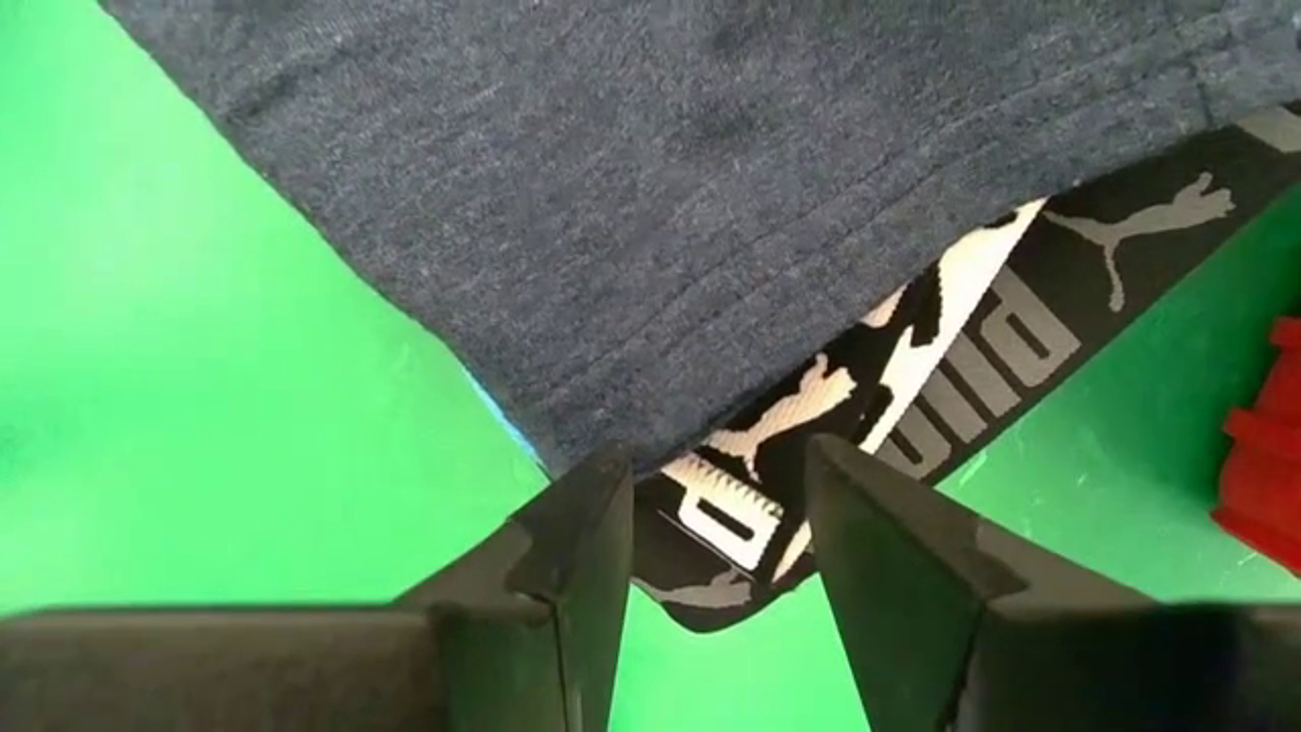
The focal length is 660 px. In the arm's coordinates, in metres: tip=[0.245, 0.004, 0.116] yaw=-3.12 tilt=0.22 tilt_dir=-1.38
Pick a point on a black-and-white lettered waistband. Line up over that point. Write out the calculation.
Black-and-white lettered waistband: pixel (956, 348)
Going straight down, the gripper lands at: (708, 448)
Gap right in the image ≈ 0.052 m
Gap up in the image ≈ 0.019 m
Image right, in the arm's axes = (cos(yaw), sin(yaw)) = (cos(-3.12), sin(-3.12)) = (-1.000, -0.022)
Image up, in the arm's axes = (-sin(yaw), cos(yaw)) = (0.022, -1.000)
Move = gap right × image right + gap up × image up = 0.052 × (-1.000, -0.022) + 0.019 × (0.022, -1.000) = (-0.052, -0.020) m
Target = tip + move = (0.245, 0.004) + (-0.052, -0.020) = (0.193, -0.016) m
Distance to move = √((-0.052)² + (-0.020)²) = 0.056 m
Lined up before moving (within 0.02 m)? 0.056 ≥ 0.02, so no
